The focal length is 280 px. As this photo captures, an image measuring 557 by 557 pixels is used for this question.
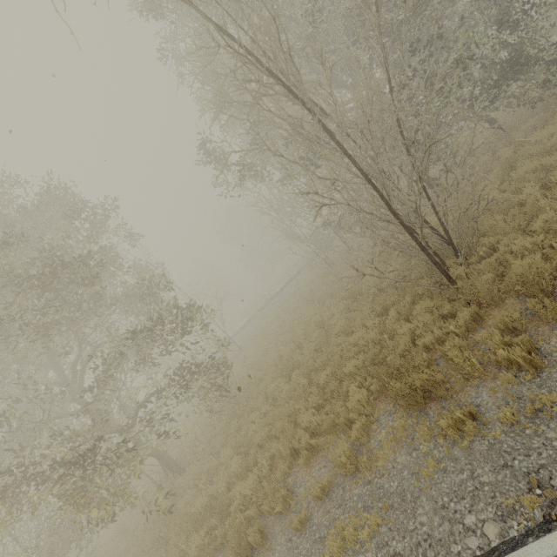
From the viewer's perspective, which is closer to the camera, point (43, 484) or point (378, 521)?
point (378, 521)

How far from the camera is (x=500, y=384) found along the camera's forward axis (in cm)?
448

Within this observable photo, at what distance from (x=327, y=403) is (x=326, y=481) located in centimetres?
286

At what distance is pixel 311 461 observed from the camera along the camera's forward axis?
21.7 feet

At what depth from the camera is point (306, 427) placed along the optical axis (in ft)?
25.6

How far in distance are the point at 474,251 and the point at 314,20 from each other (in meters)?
9.18

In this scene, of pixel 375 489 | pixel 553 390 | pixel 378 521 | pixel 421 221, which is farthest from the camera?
pixel 421 221

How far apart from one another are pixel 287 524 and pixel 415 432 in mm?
3269

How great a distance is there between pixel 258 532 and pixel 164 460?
8.43 meters

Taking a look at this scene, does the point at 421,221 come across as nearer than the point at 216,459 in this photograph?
Yes

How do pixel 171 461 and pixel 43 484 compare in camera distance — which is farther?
pixel 171 461

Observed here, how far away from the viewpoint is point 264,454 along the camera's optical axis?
834cm

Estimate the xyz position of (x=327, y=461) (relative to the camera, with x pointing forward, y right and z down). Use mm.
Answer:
(6172, 1090, 4060)

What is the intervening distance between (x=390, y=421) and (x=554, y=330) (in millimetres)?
3230

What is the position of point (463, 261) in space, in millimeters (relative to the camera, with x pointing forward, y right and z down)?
(7422, 4929, -452)

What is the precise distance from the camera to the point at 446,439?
4480 mm

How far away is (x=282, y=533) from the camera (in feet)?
18.4

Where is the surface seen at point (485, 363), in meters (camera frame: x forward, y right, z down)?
(4.82, 3.58, 1.47)

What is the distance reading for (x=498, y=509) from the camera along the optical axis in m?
3.32

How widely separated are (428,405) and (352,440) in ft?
6.09

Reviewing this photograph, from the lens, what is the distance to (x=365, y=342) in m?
8.27

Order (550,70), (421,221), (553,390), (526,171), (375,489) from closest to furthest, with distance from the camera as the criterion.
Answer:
(553,390) → (375,489) → (421,221) → (526,171) → (550,70)
